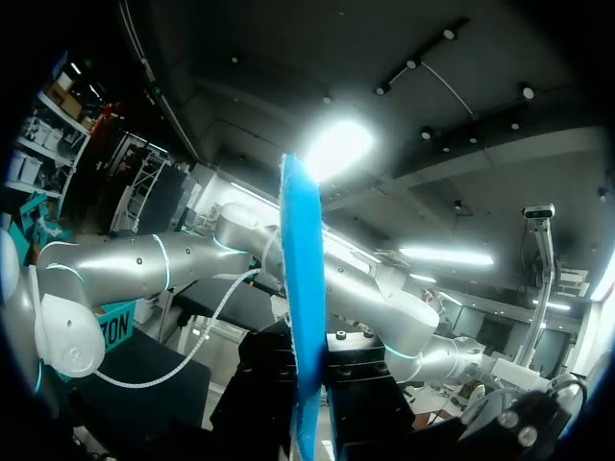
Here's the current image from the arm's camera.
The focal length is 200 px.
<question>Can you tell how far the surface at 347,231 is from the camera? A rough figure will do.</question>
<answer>5.2 m</answer>
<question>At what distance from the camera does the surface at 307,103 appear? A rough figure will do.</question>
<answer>2.3 m</answer>
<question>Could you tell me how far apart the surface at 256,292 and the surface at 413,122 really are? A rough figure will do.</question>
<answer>2.7 m</answer>
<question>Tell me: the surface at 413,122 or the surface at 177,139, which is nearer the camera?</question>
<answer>the surface at 413,122</answer>
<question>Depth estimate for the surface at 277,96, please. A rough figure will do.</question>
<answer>2.3 m</answer>
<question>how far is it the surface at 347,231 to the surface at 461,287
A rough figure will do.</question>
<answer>4.2 m</answer>
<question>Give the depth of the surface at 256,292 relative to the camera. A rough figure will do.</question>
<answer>2.3 m</answer>
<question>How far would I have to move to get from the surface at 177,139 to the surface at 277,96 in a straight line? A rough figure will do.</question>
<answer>3.2 m</answer>
